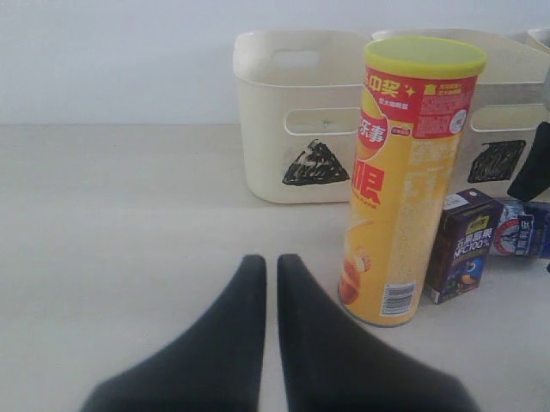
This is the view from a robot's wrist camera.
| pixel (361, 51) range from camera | 22.6 inches |
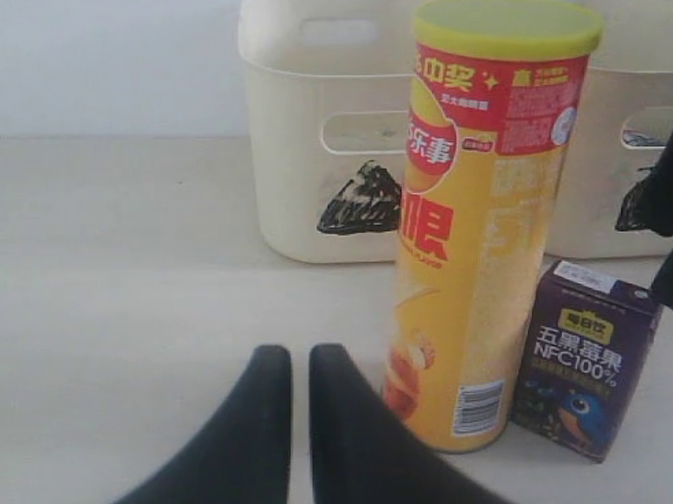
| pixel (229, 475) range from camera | 2.9 inches |
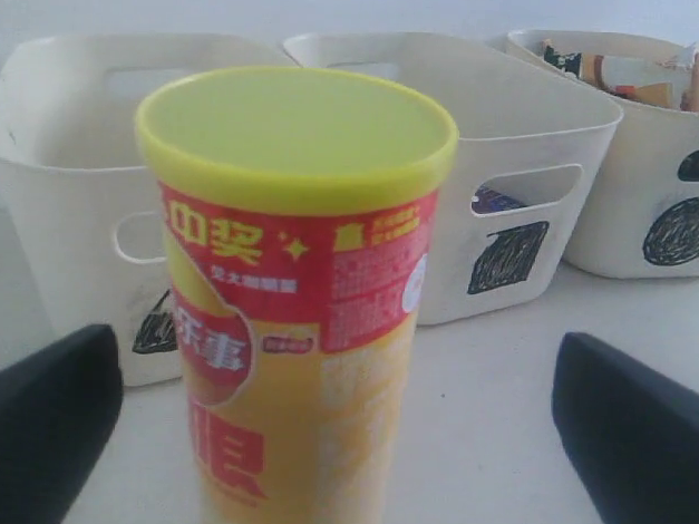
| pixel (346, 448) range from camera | 5.6 inches |
